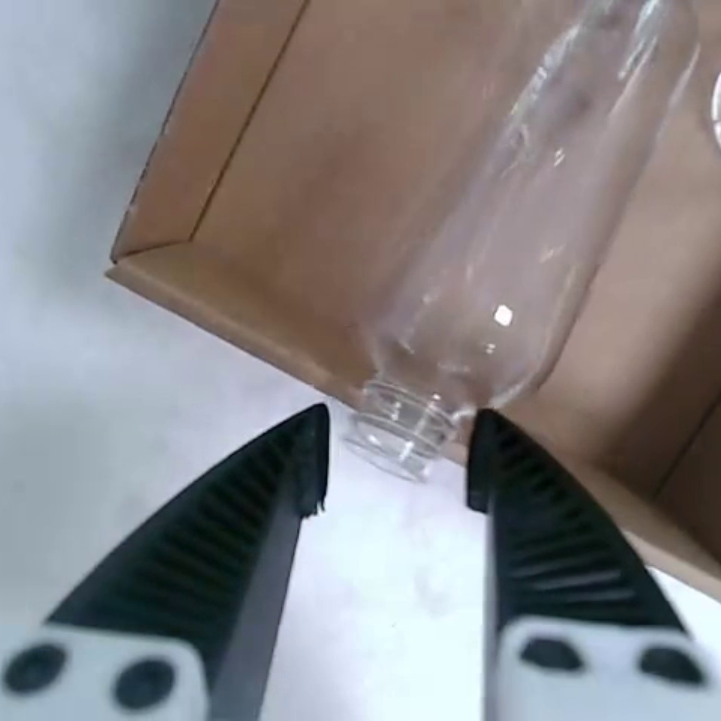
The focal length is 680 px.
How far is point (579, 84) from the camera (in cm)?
18.0
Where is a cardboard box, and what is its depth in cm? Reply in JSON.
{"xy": [690, 401], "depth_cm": 19.7}
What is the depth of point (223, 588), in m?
0.094
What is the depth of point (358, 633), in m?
0.215
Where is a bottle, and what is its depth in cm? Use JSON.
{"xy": [470, 329], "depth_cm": 18.4}
